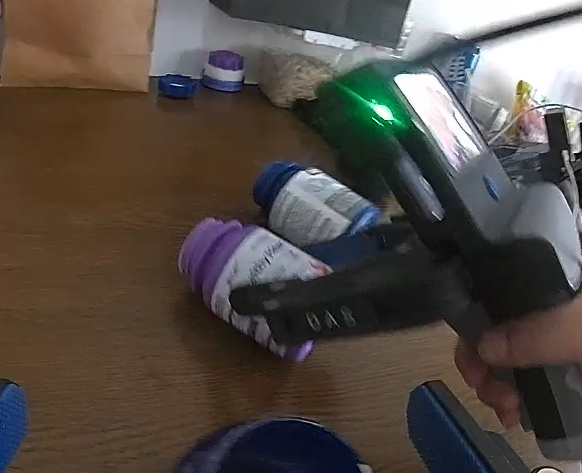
How far is the spot at pixel 565,42 from where the picture was taken, in inches?
Answer: 32.8 inches
Work out how far the spot at pixel 457,190 is from the camera's viewpoint. In inches, please.
Answer: 5.9 inches
What is the distance between the camera and the spot at pixel 408,173, in inches?
Answer: 6.4 inches
is the spot at pixel 381,268 further away than 5 inches from cam
Answer: Yes
